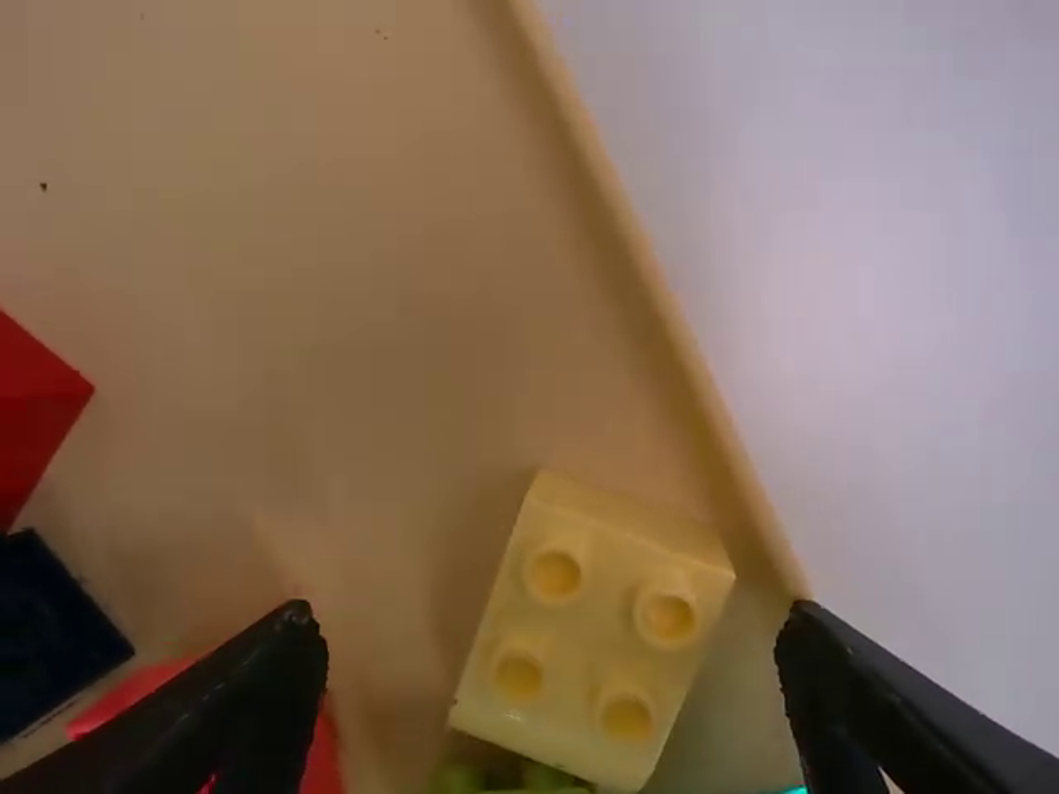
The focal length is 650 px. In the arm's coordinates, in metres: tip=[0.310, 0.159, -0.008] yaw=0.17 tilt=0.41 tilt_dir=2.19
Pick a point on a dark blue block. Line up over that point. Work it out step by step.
Dark blue block: at (48, 629)
Going straight down, the gripper lands at: (546, 637)
Error right in the picture ≈ -0.089 m
Error up in the picture ≈ -0.006 m
Picture right, in the arm's axes = (cos(yaw), sin(yaw)) = (cos(0.17), sin(0.17)) = (0.986, 0.169)
Picture up, in the arm's axes = (-sin(yaw), cos(yaw)) = (-0.169, 0.986)
Move = error right × picture right + error up × picture up = -0.089 × (0.986, 0.169) + (-0.006) × (-0.169, 0.986) = (-0.087, -0.021) m
New position = tip + move = (0.310, 0.159) + (-0.087, -0.021) = (0.223, 0.138) m
Distance to move = √((-0.087)² + (-0.021)²) = 0.089 m
Already lined up (within 0.02 m)? 0.089 ≥ 0.02, so no
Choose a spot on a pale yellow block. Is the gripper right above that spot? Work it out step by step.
Pale yellow block: at (588, 645)
Going straight down, the gripper lands at: (546, 637)
Error right in the picture ≈ 0.006 m
Error up in the picture ≈ -0.001 m
Picture right, in the arm's axes = (cos(yaw), sin(yaw)) = (cos(0.17), sin(0.17)) = (0.986, 0.169)
Picture up, in the arm's axes = (-sin(yaw), cos(yaw)) = (-0.169, 0.986)
Move = error right × picture right + error up × picture up = 0.006 × (0.986, 0.169) + (-0.001) × (-0.169, 0.986) = (0.006, 0.000) m
New position = tip + move = (0.310, 0.159) + (0.006, 0.000) = (0.316, 0.159) m
Distance to move = √(0.006² + 0.000²) = 0.006 m
Lined up (within 0.02 m)? 0.006 < 0.02, so yes
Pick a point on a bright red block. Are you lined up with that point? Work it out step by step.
Bright red block: at (25, 416)
Going straight down, the gripper lands at: (546, 637)
Error right in the picture ≈ -0.090 m
Error up in the picture ≈ 0.032 m
Picture right, in the arm's axes = (cos(yaw), sin(yaw)) = (cos(0.17), sin(0.17)) = (0.986, 0.169)
Picture up, in the arm's axes = (-sin(yaw), cos(yaw)) = (-0.169, 0.986)
Move = error right × picture right + error up × picture up = -0.090 × (0.986, 0.169) + 0.032 × (-0.169, 0.986) = (-0.094, 0.016) m
New position = tip + move = (0.310, 0.159) + (-0.094, 0.016) = (0.216, 0.175) m
Distance to move = √((-0.094)² + 0.016²) = 0.095 m
Lined up (within 0.02 m)? 0.095 ≥ 0.02, so no
